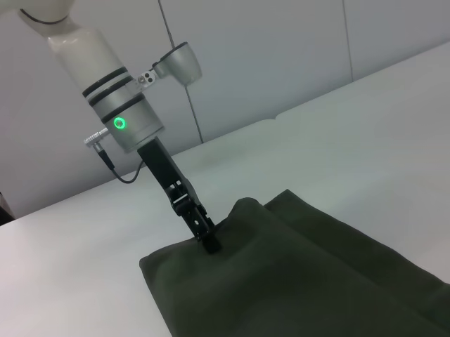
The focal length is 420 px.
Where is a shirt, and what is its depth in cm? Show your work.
Position in the image: (295, 280)
Endpoints: (140, 263), (411, 263)
Apparent size = 411 - 140 = 271 px
Actual size: about 31.7 cm
Depth = focal length * actual size / apparent size = 420 * 31.7 / 271 = 49.1 cm
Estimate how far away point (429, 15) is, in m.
1.004
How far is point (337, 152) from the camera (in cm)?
69.5
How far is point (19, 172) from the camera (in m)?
0.795
